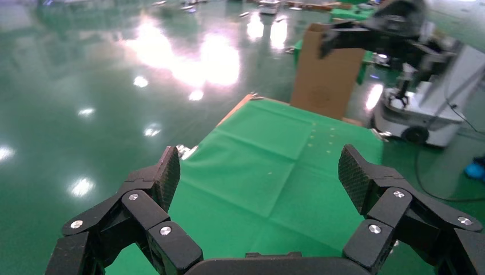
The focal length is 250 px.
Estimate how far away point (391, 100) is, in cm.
198.6
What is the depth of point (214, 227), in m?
0.621
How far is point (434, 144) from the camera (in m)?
2.062
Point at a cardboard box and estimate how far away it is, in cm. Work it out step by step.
Position in the image: (327, 74)
Endpoints: (299, 62), (355, 79)
Size in pixels = sqrt((355 - 299)**2 + (79 - 62)**2) = 59 px
Actual size ~ 39.2 cm
Distance from the camera = focal length * actual size / size in pixels = 250 * 39.2 / 59 = 166.1 cm
